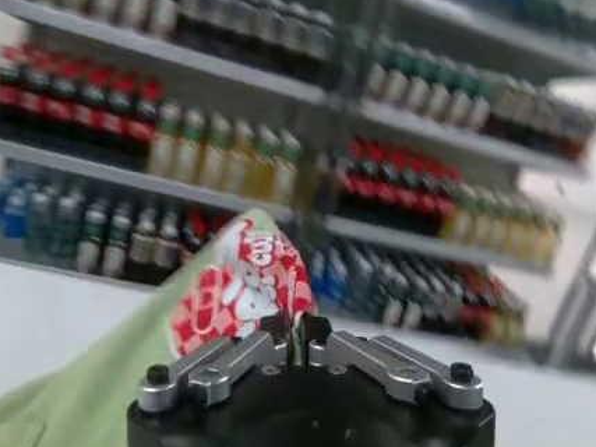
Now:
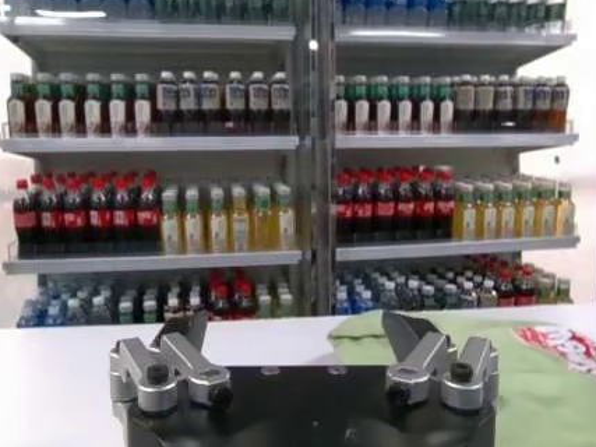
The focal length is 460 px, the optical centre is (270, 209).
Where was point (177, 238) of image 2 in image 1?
[168, 161]
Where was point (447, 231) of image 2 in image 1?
[438, 230]
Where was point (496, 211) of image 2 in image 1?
[489, 224]
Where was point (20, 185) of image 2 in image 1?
[6, 52]
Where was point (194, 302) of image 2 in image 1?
[170, 231]
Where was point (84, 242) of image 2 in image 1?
[65, 137]
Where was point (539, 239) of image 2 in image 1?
[518, 261]
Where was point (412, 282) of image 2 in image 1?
[388, 270]
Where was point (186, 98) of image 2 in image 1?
[215, 10]
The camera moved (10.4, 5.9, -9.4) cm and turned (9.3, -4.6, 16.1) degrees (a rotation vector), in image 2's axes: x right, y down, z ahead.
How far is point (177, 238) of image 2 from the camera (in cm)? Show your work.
In image 1: (168, 161)
Lens distortion: small
With the camera's turn undone = (168, 161) rotated by (-9.3, 4.6, -16.1) degrees = (207, 260)
Parallax in x = 207 − 177 = 30 px
Pixels from centre = 207 − 270 = -63 px
Depth = (focal length × move right − pixels from centre × move ahead) ÷ parallax = (460 × 10.4 − (-63) × (-9.4)) ÷ 30 = (4784 − 592.2) ÷ 30 = 4191.8 ÷ 30 = 139.7 cm
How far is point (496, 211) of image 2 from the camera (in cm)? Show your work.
In image 1: (489, 224)
Lens distortion: small
With the camera's turn undone = (489, 224) rotated by (-9.3, 4.6, -16.1) degrees = (544, 231)
Parallax in x = 544 − 496 = 48 px
Pixels from centre = 544 − 270 = 274 px
Depth = (focal length × move right − pixels from centre × move ahead) ÷ parallax = (460 × 10.4 − 274 × (-9.4)) ÷ 48 = (4784 − (-2575.6)) ÷ 48 = 7359.6 ÷ 48 = 153.3 cm
